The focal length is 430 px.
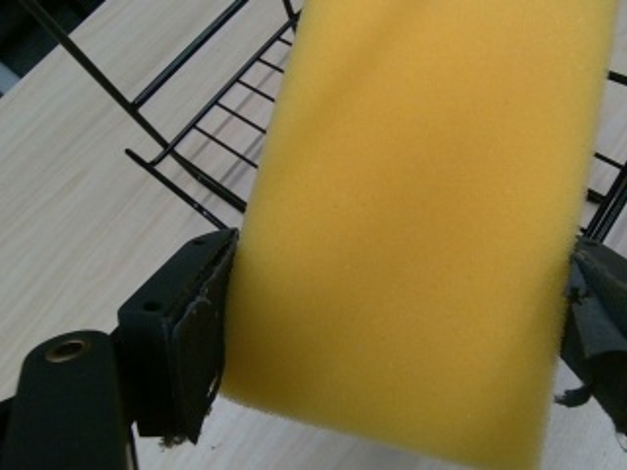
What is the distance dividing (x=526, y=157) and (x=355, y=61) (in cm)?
3.9

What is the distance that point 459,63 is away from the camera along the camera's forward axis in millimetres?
82

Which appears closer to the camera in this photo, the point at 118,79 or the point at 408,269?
the point at 408,269

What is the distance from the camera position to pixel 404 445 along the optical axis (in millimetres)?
80

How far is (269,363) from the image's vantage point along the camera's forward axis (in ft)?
0.28

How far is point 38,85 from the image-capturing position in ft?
1.08

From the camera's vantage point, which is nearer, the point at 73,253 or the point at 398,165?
the point at 398,165

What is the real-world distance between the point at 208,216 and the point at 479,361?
13.7 centimetres

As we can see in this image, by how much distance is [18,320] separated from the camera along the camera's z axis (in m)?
0.26

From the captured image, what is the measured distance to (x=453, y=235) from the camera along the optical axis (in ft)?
0.26

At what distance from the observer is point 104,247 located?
26.0 centimetres

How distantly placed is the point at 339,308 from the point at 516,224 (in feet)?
0.12

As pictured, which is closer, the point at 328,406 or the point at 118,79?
the point at 328,406

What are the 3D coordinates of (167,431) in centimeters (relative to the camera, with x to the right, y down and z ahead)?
(-2.4, 3.2, 7.2)

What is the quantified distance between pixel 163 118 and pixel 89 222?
0.08 meters

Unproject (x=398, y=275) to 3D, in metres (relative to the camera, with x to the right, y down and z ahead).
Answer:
(0.017, 0.008, 0.081)

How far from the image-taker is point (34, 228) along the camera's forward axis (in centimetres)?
27.9

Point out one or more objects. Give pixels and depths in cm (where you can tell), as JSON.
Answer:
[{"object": "black wire rack", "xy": [202, 126]}, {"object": "yellow sponge", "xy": [418, 226], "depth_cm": 8.1}]
